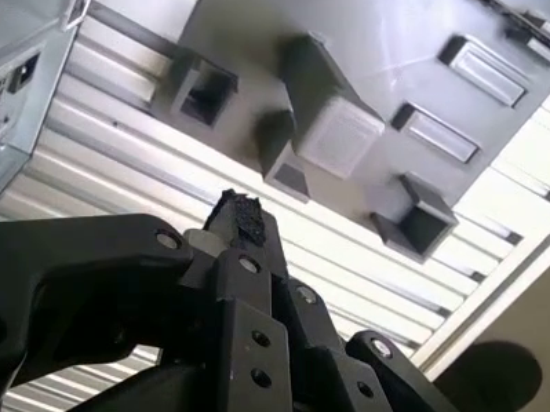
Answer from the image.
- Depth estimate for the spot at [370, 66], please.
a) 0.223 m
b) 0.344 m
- b
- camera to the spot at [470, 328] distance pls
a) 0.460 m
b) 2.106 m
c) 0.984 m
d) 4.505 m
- a
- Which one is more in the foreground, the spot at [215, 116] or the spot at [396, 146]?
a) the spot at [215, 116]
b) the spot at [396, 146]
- a
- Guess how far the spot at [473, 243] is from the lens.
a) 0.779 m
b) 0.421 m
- b
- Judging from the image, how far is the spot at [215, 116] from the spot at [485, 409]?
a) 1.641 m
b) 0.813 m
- a
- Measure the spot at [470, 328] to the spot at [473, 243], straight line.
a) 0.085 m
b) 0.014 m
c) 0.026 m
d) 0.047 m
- a
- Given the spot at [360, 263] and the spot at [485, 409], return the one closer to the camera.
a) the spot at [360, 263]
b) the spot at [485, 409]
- a
